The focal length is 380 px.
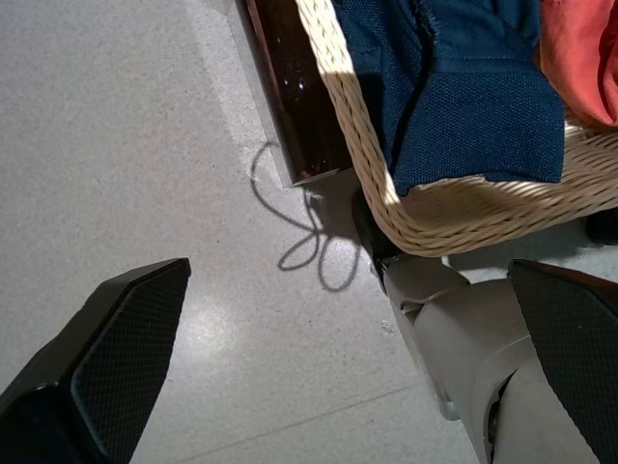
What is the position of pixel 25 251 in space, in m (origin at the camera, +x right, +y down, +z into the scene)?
(-0.409, 0.023, 0.540)

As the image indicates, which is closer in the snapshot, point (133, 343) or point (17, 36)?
point (133, 343)

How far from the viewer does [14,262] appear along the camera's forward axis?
54.5 centimetres

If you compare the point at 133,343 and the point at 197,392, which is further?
the point at 197,392

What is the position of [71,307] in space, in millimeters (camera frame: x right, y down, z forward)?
(-344, 106, 546)

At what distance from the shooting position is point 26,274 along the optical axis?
0.55 metres

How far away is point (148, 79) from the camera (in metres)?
0.48

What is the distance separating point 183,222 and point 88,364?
0.46 meters

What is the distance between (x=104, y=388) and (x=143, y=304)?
0.064 feet

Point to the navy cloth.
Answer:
[454,87]

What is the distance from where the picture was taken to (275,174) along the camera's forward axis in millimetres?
492

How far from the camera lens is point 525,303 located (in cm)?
10.4

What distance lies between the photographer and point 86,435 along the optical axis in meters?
0.06

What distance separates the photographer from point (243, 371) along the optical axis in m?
0.53

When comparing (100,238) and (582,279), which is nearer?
(582,279)

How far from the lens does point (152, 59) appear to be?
0.48 metres

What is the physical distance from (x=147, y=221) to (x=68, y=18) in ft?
0.92

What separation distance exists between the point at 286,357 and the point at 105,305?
0.47 m
